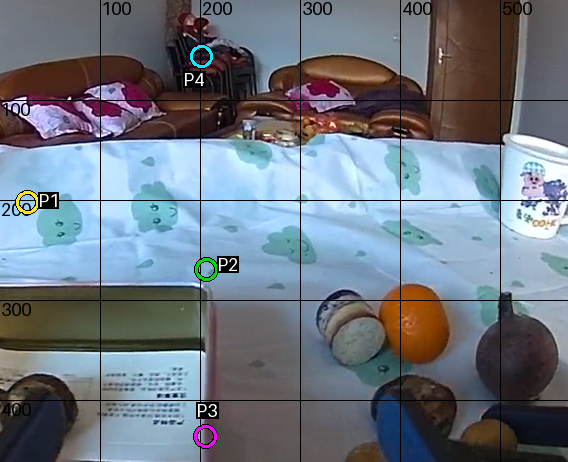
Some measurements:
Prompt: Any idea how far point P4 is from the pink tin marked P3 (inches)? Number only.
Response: 171.4

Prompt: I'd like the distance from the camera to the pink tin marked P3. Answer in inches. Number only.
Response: 5.8

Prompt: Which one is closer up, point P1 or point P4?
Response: point P1

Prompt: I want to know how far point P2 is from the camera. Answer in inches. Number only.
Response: 13.9

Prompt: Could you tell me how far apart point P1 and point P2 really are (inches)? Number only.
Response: 7.8

